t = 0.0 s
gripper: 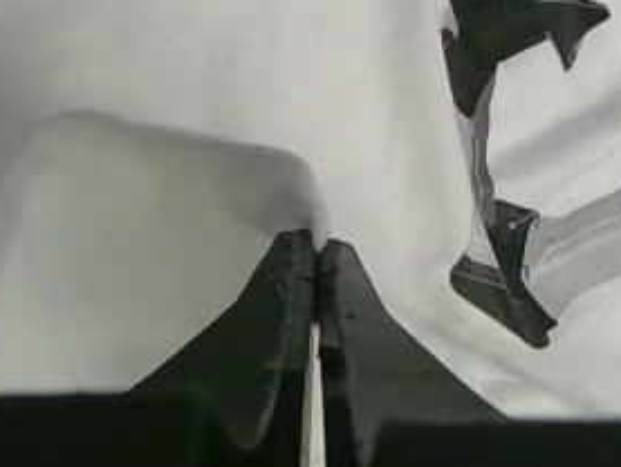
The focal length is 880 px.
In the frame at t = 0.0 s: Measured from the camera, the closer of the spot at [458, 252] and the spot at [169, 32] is the spot at [169, 32].
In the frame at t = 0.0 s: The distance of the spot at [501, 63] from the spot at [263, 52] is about 12.5cm.
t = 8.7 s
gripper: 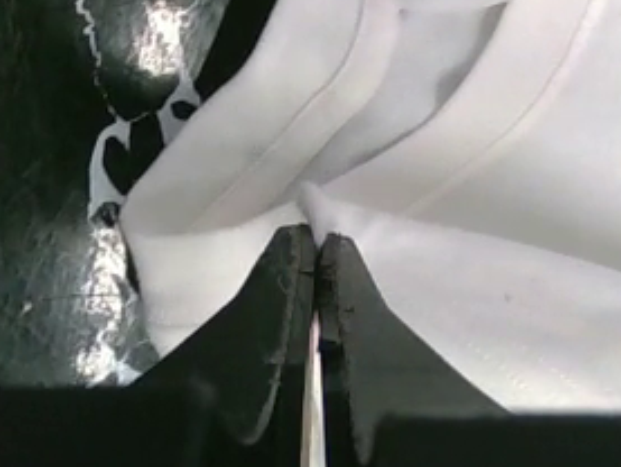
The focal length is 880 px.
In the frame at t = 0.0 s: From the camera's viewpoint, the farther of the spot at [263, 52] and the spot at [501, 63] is the spot at [501, 63].
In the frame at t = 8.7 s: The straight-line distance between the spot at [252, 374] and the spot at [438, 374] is 1.9cm.
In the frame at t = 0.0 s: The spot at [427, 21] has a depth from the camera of 32.9cm.
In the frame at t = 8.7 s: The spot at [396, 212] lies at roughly 22.5cm from the camera.
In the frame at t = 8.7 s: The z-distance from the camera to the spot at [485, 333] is 23.7cm.
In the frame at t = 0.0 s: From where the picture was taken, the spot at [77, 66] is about 25.4cm away.
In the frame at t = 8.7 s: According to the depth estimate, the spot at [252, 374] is 8.9cm from the camera.
